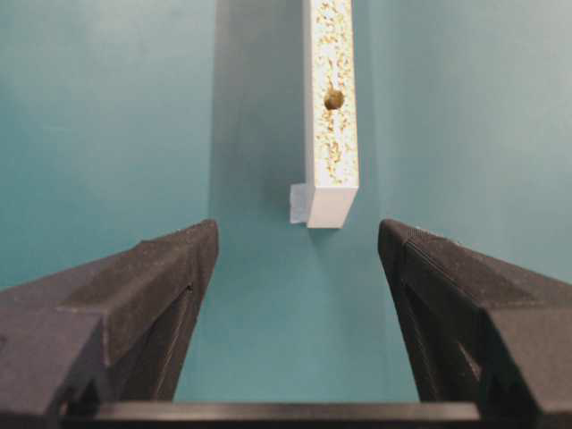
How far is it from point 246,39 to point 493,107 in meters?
0.122

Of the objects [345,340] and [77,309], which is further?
[345,340]

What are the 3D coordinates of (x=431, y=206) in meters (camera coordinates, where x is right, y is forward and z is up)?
(0.068, 0.253, 0.002)

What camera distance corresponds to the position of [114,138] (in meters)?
0.259

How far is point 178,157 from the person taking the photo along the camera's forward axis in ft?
0.843

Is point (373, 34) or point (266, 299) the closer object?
point (266, 299)

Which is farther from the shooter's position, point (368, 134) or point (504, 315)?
point (368, 134)

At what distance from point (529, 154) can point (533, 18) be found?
0.241 ft

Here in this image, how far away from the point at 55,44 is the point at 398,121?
0.547 feet

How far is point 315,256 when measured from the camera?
0.806ft

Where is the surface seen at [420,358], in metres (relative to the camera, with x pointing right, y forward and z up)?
(0.033, 0.132, -0.034)

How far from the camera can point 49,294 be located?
0.293 feet

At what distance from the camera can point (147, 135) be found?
0.260 meters

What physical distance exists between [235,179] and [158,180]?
34 mm

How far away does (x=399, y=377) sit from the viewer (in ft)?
0.762

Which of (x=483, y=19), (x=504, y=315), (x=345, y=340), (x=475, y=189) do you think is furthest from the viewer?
(x=483, y=19)

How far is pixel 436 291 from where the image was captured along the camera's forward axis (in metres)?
0.106

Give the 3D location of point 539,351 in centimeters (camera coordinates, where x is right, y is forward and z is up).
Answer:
(3.4, 7.4, -1.8)

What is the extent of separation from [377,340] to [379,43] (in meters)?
0.141

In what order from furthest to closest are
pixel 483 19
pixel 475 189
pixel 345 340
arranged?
1. pixel 483 19
2. pixel 475 189
3. pixel 345 340

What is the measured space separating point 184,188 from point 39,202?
6.3 centimetres

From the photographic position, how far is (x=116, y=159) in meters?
0.256

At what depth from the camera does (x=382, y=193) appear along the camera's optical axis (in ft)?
0.836
